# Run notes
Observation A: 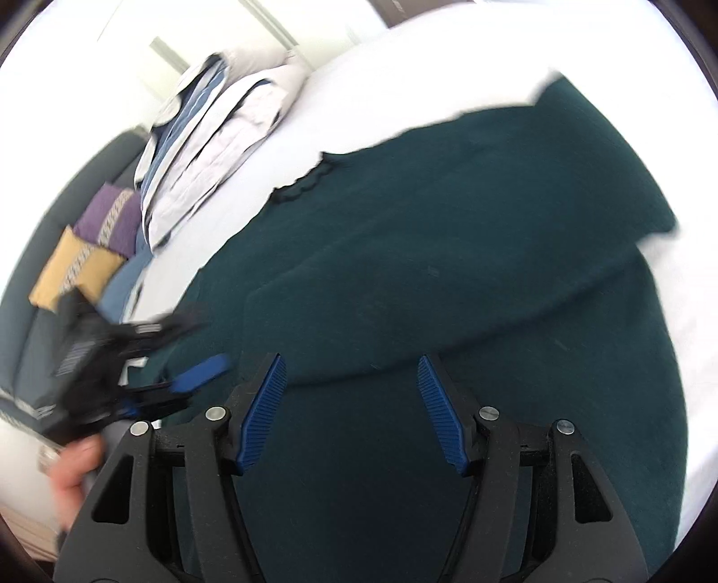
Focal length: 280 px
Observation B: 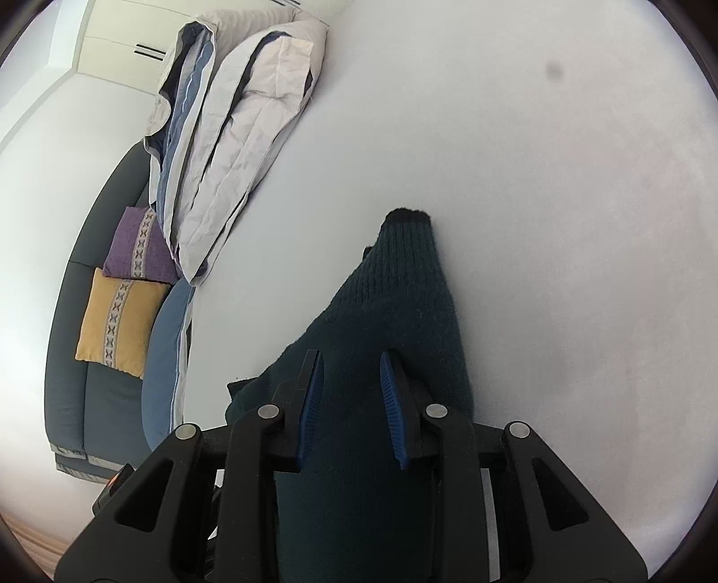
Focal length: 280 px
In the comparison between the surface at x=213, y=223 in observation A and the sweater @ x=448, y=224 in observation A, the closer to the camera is the sweater @ x=448, y=224 in observation A.
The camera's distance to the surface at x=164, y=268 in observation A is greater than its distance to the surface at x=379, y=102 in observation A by 11.5in.
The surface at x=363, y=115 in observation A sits 13.0in from the camera.
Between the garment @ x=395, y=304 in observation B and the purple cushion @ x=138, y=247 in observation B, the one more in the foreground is the garment.
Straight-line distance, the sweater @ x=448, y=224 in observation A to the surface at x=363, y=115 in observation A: 10.6in.
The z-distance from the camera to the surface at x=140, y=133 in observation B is 55.1in.
